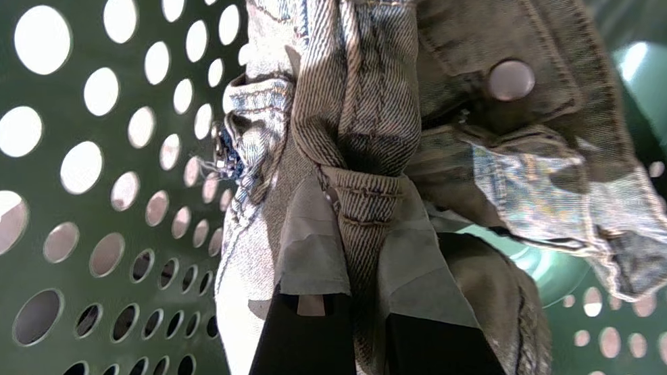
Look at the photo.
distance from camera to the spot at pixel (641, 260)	8 inches
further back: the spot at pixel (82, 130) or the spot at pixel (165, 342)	The spot at pixel (165, 342)
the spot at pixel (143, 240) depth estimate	7 inches
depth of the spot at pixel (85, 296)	6 inches
